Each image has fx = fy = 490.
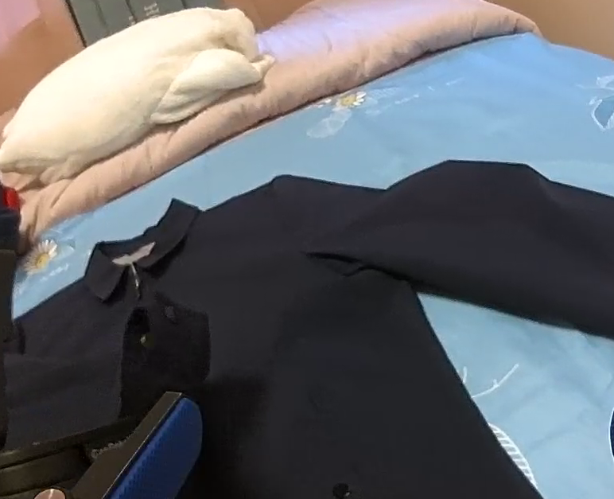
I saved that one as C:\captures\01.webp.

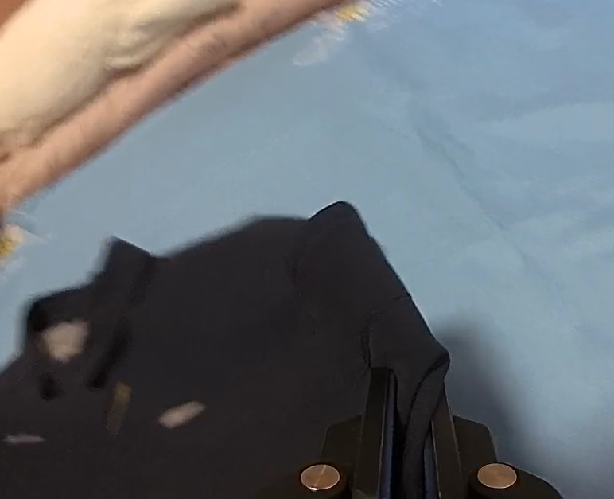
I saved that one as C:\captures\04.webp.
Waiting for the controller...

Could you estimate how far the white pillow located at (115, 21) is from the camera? 61.3 cm, roughly.
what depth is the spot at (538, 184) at 27.0 cm from the camera.
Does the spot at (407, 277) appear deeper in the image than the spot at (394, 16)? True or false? false
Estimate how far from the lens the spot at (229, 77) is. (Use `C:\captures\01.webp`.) The depth is 78.5 cm.
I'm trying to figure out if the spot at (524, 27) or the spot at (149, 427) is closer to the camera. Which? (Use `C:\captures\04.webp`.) It looks like the spot at (149, 427) is nearer.
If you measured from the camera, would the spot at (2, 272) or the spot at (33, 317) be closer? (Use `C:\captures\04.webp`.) The spot at (33, 317) is nearer the lens.
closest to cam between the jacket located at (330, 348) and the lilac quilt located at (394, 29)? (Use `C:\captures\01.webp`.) The jacket is closer.
